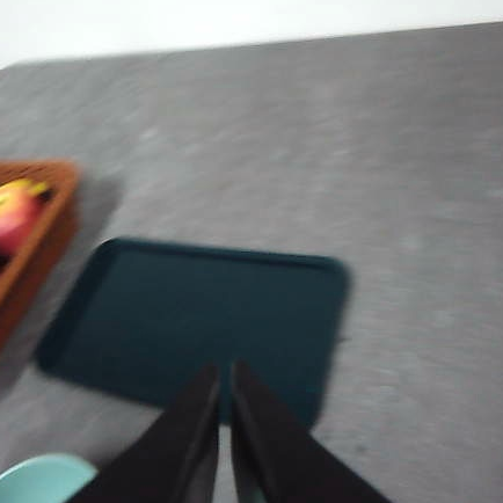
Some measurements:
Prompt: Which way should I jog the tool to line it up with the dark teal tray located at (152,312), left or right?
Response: left

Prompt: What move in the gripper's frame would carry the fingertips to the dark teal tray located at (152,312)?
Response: 2.6 in to the left / 6.0 in down / 12.8 in forward

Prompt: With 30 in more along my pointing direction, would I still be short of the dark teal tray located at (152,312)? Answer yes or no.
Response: no

